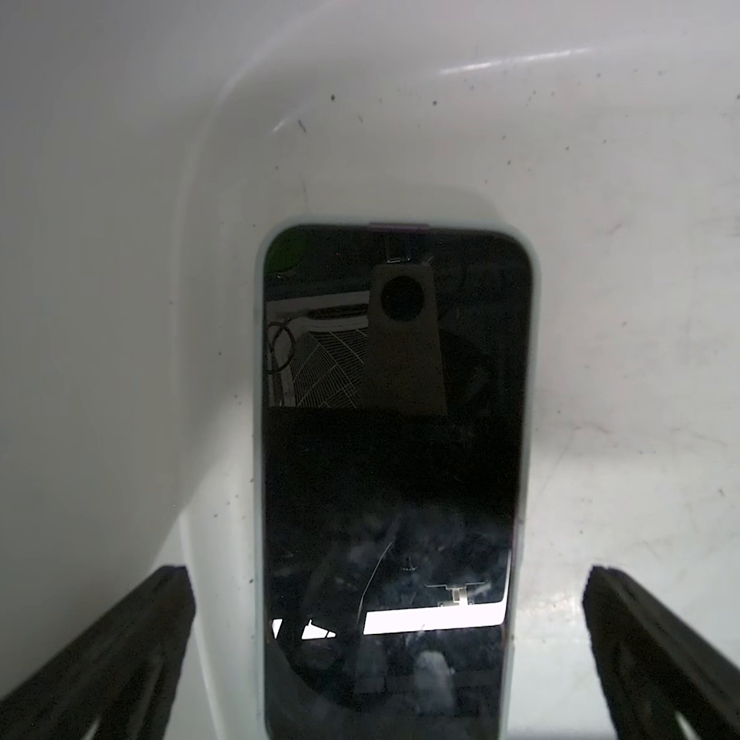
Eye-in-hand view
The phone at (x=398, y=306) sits 0.066 meters from the gripper's fingertips.
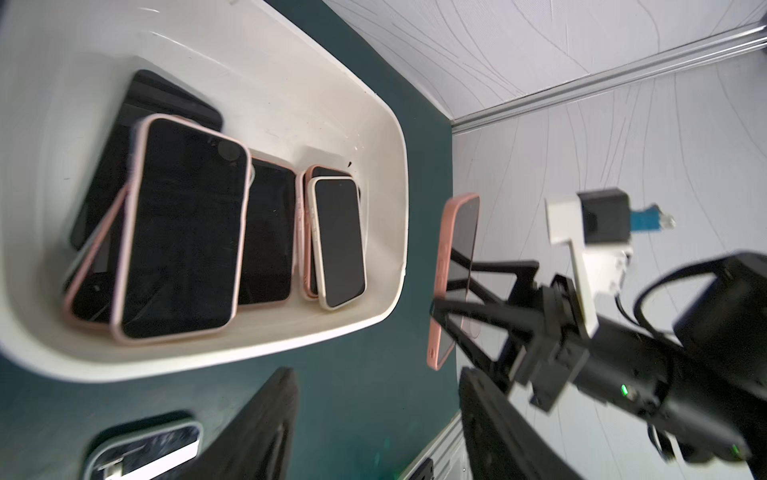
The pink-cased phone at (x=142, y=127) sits 0.223 meters from the gripper's fingertips.
